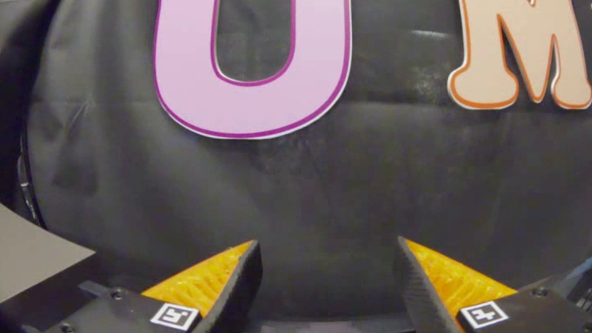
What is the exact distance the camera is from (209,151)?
0.319 metres

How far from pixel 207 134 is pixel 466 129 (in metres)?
0.305

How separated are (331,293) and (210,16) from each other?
451 millimetres

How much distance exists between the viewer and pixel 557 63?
21.8cm

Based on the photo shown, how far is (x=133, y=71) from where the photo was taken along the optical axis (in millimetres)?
320

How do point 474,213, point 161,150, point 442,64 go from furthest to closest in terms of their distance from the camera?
point 161,150 > point 474,213 > point 442,64

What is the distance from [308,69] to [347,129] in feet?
0.283

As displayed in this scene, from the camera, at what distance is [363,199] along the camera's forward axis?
30.4 centimetres

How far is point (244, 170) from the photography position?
317 mm

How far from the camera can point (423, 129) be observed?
0.274 meters

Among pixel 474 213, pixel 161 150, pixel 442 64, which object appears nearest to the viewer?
pixel 442 64

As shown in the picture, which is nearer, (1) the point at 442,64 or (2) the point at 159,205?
(1) the point at 442,64

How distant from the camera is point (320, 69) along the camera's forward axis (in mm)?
270

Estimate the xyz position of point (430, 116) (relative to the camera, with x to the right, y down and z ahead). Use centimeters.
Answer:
(14.7, -6.2, 26.9)

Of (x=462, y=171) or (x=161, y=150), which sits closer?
(x=462, y=171)

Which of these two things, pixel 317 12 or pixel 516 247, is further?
pixel 516 247

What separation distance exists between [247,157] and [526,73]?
0.370m

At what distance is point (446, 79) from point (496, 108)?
0.076 meters

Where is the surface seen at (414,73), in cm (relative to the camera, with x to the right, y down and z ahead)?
(12.7, -11.5, 25.8)

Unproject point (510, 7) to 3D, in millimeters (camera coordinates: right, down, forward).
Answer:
(260, -224, 201)

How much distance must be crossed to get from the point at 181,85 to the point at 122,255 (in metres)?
0.352

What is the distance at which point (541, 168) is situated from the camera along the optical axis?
26.5 centimetres

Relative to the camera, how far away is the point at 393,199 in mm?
300
